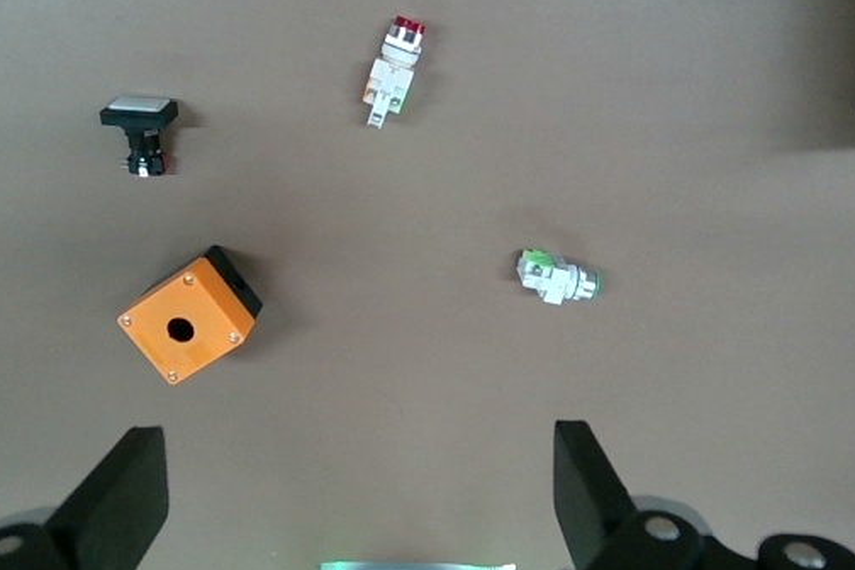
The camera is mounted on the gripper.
1. I need to know whether the orange box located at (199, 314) is less than 0.6m from the hand's fingertips. True or false?
true
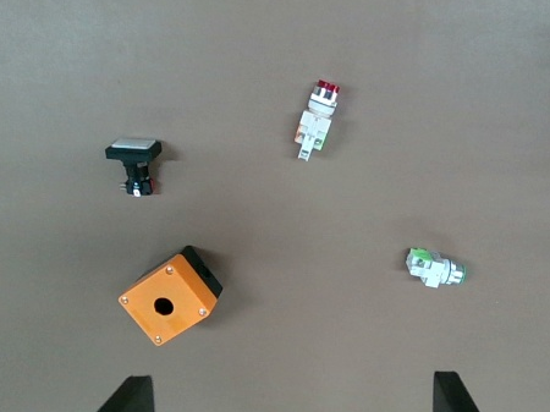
2. I need to know whether the orange box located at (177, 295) is less than 0.2m from the hand's fingertips. True or false?
false
